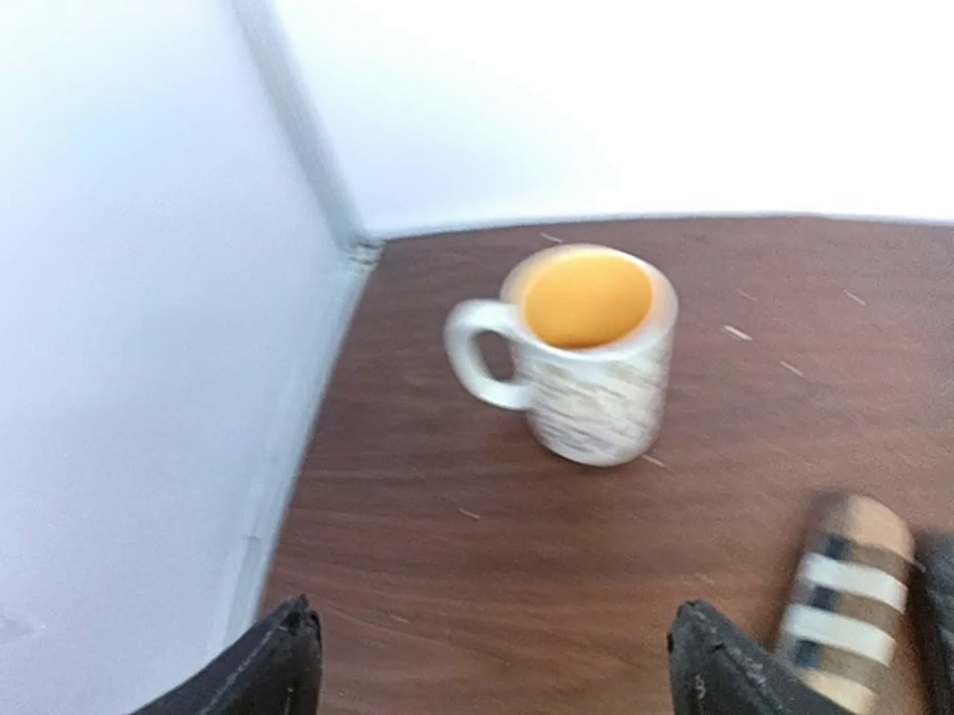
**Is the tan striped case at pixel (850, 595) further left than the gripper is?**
no

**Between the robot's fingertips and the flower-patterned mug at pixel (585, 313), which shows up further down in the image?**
The robot's fingertips are further down in the image.

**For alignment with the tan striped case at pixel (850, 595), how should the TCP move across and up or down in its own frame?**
The sideways and vertical offset from the gripper's axis to the tan striped case at pixel (850, 595) is 20 cm right and 11 cm down.

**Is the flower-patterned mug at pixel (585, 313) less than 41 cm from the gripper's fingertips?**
yes

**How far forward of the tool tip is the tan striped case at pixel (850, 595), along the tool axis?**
In the pointing direction, the distance still to close between the jaws and the tan striped case at pixel (850, 595) is 8 cm.

